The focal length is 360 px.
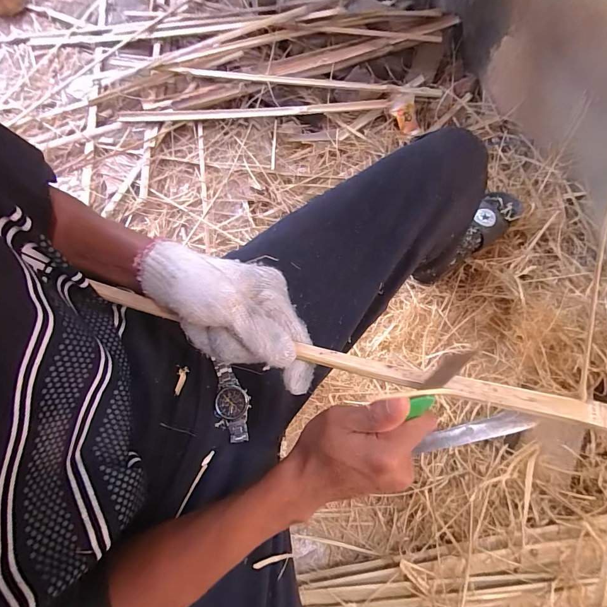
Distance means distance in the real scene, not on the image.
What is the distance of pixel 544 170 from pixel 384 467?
0.867 meters

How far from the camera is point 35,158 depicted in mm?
331

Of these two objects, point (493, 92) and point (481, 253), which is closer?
point (481, 253)

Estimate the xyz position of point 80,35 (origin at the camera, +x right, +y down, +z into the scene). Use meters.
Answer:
(-0.629, -0.752, 1.001)

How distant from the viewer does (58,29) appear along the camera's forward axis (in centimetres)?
102.8

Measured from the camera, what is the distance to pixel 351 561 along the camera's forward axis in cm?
64.3

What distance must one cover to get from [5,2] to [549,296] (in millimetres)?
1645

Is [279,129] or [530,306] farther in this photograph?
[279,129]

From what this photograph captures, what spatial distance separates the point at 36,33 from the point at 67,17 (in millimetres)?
100

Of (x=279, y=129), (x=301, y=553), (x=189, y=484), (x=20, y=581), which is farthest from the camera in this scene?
(x=279, y=129)

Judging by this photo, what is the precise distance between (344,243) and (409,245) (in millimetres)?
63

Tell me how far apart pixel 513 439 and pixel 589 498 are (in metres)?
0.137

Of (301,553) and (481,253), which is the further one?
(481,253)

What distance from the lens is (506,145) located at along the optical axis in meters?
0.890

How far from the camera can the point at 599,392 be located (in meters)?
0.686

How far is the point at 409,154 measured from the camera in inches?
14.12

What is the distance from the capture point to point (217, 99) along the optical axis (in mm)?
905

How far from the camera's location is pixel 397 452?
0.243 meters

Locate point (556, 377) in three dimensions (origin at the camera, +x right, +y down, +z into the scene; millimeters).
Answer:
(481, 143, 704)

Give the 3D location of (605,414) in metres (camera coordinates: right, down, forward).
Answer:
(0.173, 0.064, 0.212)

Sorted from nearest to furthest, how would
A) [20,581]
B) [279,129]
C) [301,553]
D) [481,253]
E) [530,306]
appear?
[20,581], [301,553], [530,306], [481,253], [279,129]

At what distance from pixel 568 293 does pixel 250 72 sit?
89.3 centimetres

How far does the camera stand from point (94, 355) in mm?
282
